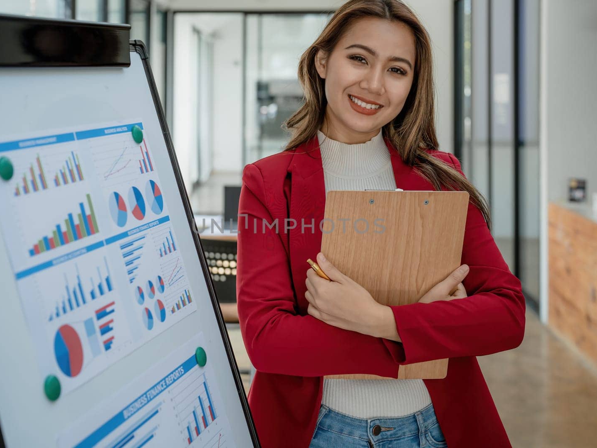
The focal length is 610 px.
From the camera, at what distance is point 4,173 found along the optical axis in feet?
2.18

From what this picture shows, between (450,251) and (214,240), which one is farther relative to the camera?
(214,240)

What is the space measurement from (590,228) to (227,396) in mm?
3170

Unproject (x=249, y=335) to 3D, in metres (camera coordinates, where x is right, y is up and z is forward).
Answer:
(-0.09, -0.20, 1.07)

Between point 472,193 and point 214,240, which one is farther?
point 214,240

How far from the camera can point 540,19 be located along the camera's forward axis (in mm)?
4309

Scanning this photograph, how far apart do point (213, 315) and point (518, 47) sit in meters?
4.56

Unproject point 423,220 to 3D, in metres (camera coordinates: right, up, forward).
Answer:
(0.21, 0.01, 1.02)

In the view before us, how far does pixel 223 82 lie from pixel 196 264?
288 inches

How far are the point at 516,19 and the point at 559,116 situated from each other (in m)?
1.13

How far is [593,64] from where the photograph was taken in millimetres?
4154

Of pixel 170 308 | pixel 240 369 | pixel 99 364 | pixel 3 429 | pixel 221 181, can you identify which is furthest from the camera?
pixel 221 181

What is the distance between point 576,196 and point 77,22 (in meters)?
4.01

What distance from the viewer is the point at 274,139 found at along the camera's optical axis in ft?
26.1

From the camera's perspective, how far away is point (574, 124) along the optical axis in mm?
4199

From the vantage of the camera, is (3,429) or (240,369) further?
(240,369)

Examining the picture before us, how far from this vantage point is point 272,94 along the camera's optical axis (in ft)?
25.9

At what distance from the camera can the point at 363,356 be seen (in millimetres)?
1027

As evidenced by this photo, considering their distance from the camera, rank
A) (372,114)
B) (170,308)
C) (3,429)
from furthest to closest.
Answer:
(372,114), (170,308), (3,429)

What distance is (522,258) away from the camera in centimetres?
505

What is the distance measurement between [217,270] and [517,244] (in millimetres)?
3082

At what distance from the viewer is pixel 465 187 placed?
3.99 ft

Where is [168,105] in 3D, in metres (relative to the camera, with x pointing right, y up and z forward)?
(-1.66, 1.51, 7.76)
